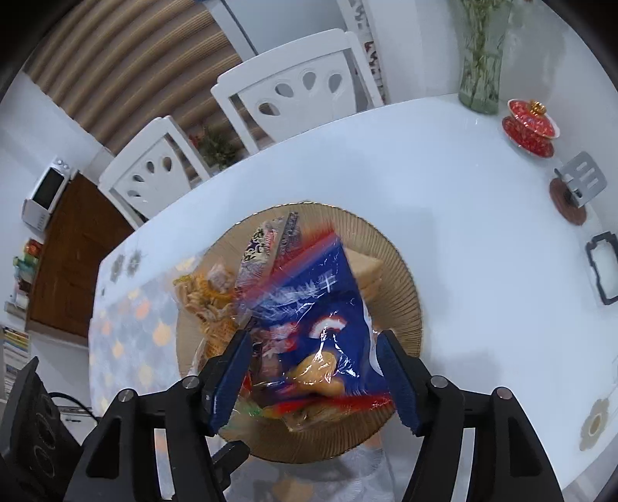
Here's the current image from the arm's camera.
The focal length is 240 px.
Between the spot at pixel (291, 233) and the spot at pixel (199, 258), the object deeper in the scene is the spot at pixel (199, 258).
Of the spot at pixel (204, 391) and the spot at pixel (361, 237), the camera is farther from the spot at pixel (361, 237).
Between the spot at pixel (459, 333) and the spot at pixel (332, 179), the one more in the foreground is the spot at pixel (459, 333).
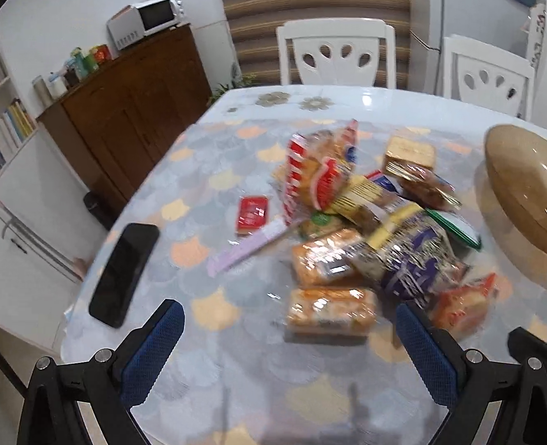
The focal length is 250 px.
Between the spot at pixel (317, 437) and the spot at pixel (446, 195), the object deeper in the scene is the spot at pixel (446, 195).
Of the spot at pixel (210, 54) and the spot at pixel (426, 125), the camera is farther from the spot at pixel (210, 54).
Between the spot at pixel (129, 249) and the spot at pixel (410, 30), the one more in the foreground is the spot at pixel (129, 249).
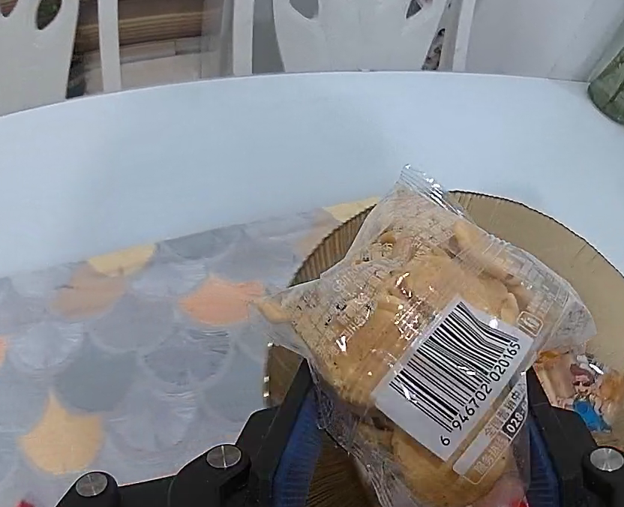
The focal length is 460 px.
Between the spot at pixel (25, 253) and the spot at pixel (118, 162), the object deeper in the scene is the spot at pixel (118, 162).
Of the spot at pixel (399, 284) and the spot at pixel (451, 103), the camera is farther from the spot at pixel (451, 103).
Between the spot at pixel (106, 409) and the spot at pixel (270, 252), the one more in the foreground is the spot at pixel (106, 409).
